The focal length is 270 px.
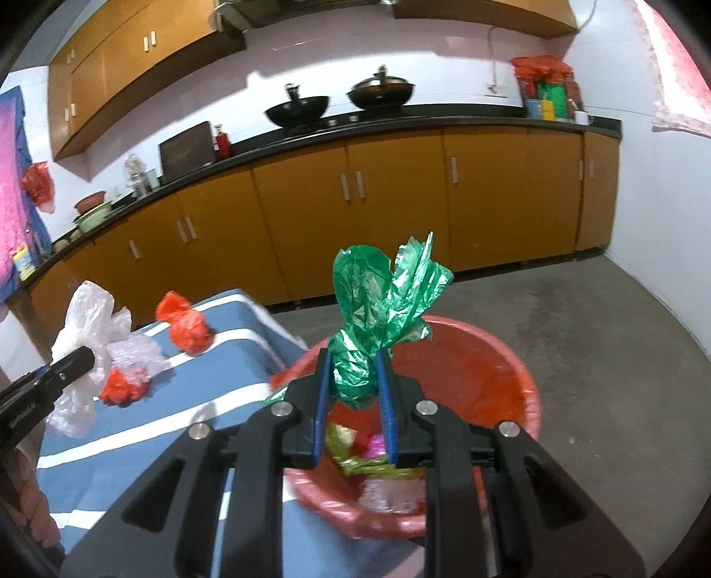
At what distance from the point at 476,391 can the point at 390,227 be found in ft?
2.810

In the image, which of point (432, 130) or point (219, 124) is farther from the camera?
point (219, 124)

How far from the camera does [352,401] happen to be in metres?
0.114

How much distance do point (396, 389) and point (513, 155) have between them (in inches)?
47.39

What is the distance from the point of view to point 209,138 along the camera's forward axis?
1280 millimetres

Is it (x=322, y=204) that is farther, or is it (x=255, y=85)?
(x=255, y=85)

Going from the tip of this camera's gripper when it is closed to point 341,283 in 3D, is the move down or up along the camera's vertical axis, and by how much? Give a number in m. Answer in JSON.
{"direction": "up", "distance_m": 0.040}

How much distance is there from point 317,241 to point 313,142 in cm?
40.6

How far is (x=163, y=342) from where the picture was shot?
41.5cm

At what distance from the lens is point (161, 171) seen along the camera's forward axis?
1347 mm

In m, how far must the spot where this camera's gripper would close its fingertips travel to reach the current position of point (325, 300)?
1.232

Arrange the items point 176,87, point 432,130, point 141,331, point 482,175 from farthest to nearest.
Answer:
point 176,87 > point 482,175 > point 432,130 > point 141,331

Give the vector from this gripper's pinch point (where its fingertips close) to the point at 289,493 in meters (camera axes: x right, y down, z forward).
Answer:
(-0.058, 0.141, 0.056)

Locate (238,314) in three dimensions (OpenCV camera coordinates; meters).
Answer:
(-0.203, 0.043, 0.451)

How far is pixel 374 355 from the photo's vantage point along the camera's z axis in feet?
0.388

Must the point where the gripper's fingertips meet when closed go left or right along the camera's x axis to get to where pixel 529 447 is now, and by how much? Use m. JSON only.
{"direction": "right", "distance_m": 0.049}

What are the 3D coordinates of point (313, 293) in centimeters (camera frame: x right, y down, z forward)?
(-18.7, 1.5, 125.6)

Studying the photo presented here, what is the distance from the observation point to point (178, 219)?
1025 mm

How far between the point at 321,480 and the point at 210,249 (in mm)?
1152

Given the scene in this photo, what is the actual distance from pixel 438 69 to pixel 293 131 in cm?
92.9

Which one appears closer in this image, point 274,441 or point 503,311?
point 274,441

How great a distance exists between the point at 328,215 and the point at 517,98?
1.459 m

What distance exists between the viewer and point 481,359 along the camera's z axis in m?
0.315

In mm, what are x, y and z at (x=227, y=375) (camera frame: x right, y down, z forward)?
(-168, 113, 323)

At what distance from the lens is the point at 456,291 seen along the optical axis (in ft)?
3.958

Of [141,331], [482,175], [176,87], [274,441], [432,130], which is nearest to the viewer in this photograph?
[274,441]

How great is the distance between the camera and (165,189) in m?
0.943
